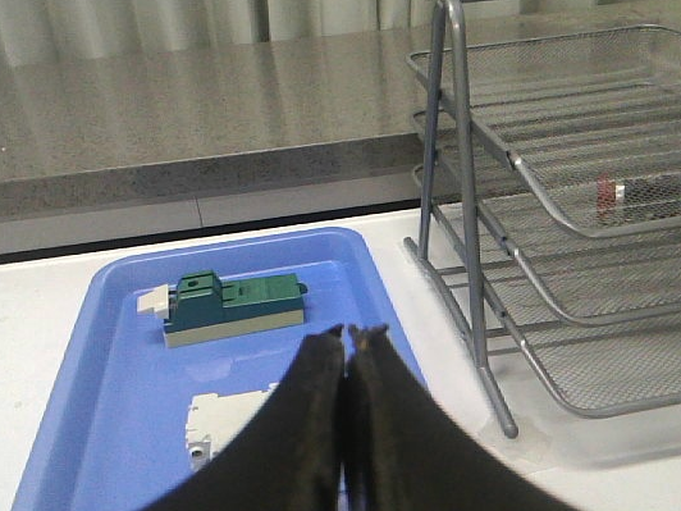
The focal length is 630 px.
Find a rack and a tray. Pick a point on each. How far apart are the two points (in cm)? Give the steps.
Rack: at (590, 160), depth ≈ 44.5 cm
Tray: at (109, 452), depth ≈ 43.8 cm
Difference across the image ≈ 39.3 cm
Depth difference = 44.5 - 43.8 = 0.7 cm
Total distance = √(difference across the image² + depth difference²) = √(39.3² + 0.7²) = 39.3 cm
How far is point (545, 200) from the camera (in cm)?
35.2
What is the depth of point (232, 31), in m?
1.157
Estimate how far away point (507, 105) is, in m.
0.570
